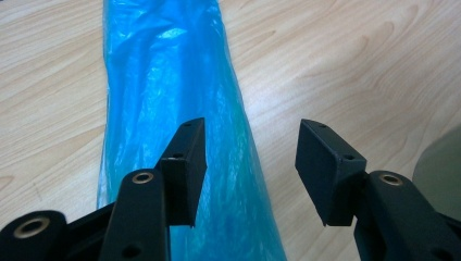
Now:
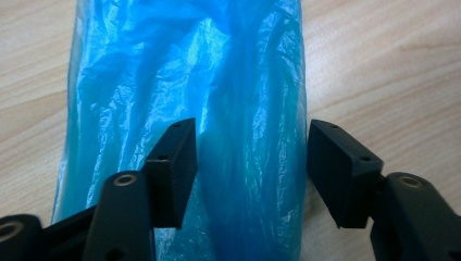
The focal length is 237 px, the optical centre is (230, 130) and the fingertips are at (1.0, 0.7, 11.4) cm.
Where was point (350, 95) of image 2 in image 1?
[270, 108]
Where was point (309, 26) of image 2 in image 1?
[240, 73]
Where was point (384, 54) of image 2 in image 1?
[288, 82]
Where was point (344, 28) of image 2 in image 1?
[262, 71]
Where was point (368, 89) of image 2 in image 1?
[280, 103]
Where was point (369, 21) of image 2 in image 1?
[276, 65]
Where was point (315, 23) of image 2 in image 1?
[243, 71]
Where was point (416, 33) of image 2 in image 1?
[305, 68]
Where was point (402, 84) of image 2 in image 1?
[300, 98]
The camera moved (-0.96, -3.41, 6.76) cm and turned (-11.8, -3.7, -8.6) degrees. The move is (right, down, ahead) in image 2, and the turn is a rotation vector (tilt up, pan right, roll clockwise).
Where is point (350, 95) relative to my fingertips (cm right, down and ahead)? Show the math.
Match in image 1: (270, 108)
Lens distortion: small
Without the rotation = (270, 108) rotated by (11.8, 3.7, 8.6) degrees = (295, 64)
Disparity in x = 295 − 350 = -55 px
Pixels from centre = 295 − 230 = 65 px
Depth = (focal length × move right − pixels from centre × move ahead) ÷ disparity = (237 × (-0.96) − 65 × 6.76) ÷ (-55) = (-227.52 − 439.4) ÷ (-55) = -666.92 ÷ (-55) = 12.1 cm
Right of the camera = (x − centre x) × depth ÷ focal length = (350 − 230) × 12.1 ÷ 237 = 6.1 cm
Down from the camera = (y − centre y) × depth ÷ focal length = (95 − 130) × 12.1 ÷ 237 = -1.8 cm
Offset = (right, down, depth) − fingertips = (6.1, -1.8, 12.1) − (1.0, 0.7, 11.4) = (5.1, -2.5, 0.7) cm
Between the fingers? no
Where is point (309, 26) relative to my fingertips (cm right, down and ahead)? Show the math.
Match in image 1: (240, 73)
Lens distortion: small
Without the rotation = (240, 73) rotated by (11.8, 3.7, 8.6) degrees = (270, 21)
Disparity in x = 270 − 309 = -39 px
Pixels from centre = 270 − 230 = 40 px
Depth = (focal length × move right − pixels from centre × move ahead) ÷ disparity = (237 × (-0.96) − 40 × 6.76) ÷ (-39) = (-227.52 − 270.4) ÷ (-39) = -497.92 ÷ (-39) = 12.8 cm
Right of the camera = (x − centre x) × depth ÷ focal length = (309 − 230) × 12.8 ÷ 237 = 4.3 cm
Down from the camera = (y − centre y) × depth ÷ focal length = (26 − 130) × 12.8 ÷ 237 = -5.6 cm
Offset = (right, down, depth) − fingertips = (4.3, -5.6, 12.8) − (1.0, 0.7, 11.4) = (3.3, -6.3, 1.4) cm
Between the fingers? no
